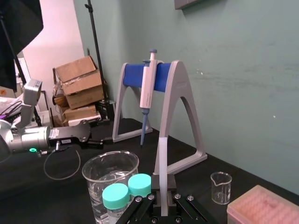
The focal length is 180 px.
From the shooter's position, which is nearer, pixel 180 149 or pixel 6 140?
pixel 6 140

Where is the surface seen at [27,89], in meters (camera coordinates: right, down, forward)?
(-0.236, -0.048, 0.348)

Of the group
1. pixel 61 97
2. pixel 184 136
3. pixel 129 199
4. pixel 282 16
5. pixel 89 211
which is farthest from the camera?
pixel 61 97

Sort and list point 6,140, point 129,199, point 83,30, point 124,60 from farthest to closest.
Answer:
point 83,30 → point 124,60 → point 6,140 → point 129,199

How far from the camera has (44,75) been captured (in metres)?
2.323

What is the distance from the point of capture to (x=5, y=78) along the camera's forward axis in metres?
1.133

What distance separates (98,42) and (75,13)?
86.7cm

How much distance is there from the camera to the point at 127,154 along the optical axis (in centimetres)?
34.4

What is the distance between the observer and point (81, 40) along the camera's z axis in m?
2.464

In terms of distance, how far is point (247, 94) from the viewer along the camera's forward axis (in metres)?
0.672

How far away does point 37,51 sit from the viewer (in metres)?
2.220

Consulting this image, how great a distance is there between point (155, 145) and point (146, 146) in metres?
0.032

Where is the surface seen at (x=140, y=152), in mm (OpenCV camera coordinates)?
(-34, 120, 589)

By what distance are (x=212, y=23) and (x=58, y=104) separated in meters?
1.919

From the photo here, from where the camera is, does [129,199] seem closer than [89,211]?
Yes

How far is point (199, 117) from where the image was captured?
91.3cm

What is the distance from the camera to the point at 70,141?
1.467 feet

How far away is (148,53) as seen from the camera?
3.817 feet

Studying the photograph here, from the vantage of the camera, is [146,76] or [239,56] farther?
[239,56]

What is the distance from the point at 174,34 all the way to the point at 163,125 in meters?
0.660

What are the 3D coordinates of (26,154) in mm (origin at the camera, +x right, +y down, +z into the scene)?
(-445, 140, 647)

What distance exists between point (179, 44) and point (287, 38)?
1.551ft

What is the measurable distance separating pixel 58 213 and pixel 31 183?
0.167 metres
